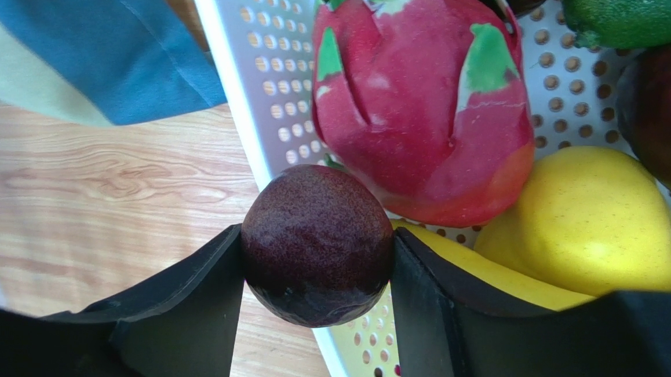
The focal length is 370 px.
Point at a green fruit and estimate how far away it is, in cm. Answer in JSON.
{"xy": [628, 10], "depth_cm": 13.4}
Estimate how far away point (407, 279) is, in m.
0.107
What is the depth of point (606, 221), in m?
0.141
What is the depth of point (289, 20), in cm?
19.9
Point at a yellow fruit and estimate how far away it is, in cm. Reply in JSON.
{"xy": [589, 222], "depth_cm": 14.3}
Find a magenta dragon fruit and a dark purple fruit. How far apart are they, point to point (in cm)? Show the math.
Magenta dragon fruit: at (423, 96), depth ≈ 13.1 cm
Dark purple fruit: at (316, 244), depth ≈ 11.5 cm
Difference in the image plane ≈ 6.2 cm
Depth difference = 13.1 - 11.5 = 1.6 cm
Distance = √(difference in the image plane² + depth difference²) = √(6.2² + 1.6²) = 6.4 cm
